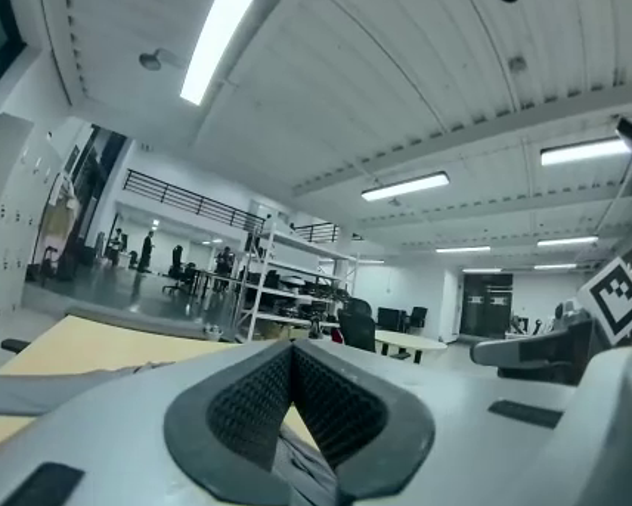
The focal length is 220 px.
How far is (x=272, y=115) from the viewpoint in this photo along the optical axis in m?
2.160

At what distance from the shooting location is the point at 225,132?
2.521 metres

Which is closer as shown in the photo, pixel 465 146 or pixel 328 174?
pixel 465 146

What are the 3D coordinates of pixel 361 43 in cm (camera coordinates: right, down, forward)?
(38.1, -152.1, 123.3)

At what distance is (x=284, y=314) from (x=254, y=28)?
3.424m

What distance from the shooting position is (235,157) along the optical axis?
10.227 ft

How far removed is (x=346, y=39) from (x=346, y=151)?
145.5 cm

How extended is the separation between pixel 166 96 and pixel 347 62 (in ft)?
6.734

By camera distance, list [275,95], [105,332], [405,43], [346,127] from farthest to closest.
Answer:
[346,127] > [275,95] > [405,43] > [105,332]

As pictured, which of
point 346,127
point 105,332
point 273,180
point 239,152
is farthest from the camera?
point 273,180

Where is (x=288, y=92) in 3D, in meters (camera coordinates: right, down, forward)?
(-0.229, -1.539, 1.803)

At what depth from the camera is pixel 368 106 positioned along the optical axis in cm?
187.3

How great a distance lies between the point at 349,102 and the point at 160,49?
5.661 feet

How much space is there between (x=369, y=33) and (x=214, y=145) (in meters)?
2.559

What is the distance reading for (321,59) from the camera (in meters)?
1.421

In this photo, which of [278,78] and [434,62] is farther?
[278,78]

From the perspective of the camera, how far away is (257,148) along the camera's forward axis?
2835 mm

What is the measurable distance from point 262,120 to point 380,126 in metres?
1.328

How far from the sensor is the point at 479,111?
1.585 metres

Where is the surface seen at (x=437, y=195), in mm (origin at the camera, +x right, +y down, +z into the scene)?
(1957, -882, 3307)

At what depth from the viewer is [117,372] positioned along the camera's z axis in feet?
1.493

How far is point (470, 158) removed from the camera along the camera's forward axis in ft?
7.426
